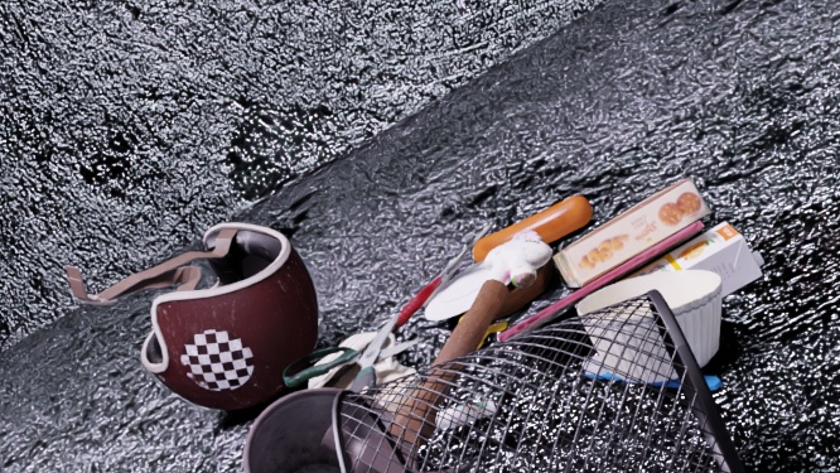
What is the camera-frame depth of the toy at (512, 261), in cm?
126.0
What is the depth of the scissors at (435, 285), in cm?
137.5
